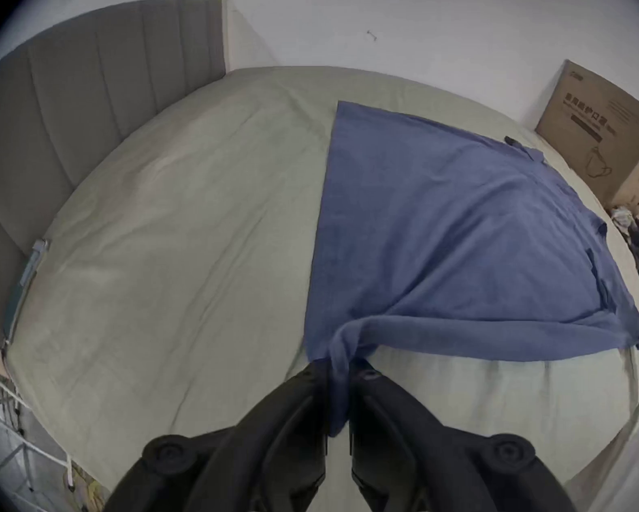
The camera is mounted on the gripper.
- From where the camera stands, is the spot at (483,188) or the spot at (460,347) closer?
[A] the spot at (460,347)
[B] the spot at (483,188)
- A
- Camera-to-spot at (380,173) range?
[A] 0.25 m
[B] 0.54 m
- A
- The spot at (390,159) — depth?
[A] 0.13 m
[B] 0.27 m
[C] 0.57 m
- B
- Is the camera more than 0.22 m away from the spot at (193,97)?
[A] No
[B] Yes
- B
